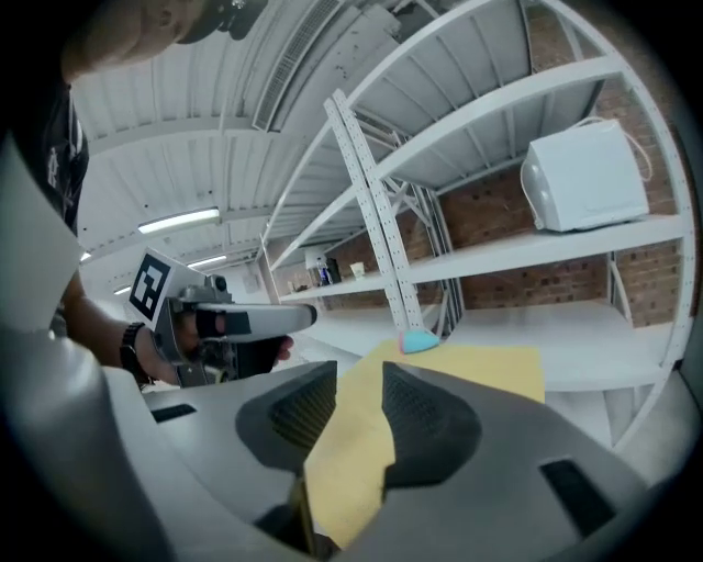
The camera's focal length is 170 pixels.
The distance between the lens and the spot at (x=359, y=131) is 57.3 centimetres.
Seen from the camera, the spot at (x=498, y=307) lies further off than the bottle at (x=417, y=343) by about 32.7 centimetres.
Of the spot at (x=333, y=280) and the spot at (x=377, y=278), the one with the larger depth is the spot at (x=333, y=280).
Seen from the camera, the spot at (x=424, y=237) lies at a depth of 116.1 centimetres.
Measured point to point, the spot at (x=215, y=226) and the bottle at (x=417, y=343) are 409.1 centimetres apart.
In camera coordinates, the spot at (x=215, y=226) has a depth of 277.9 centimetres.
Looking through the camera, the spot at (x=311, y=301) is about 272.0 centimetres away.
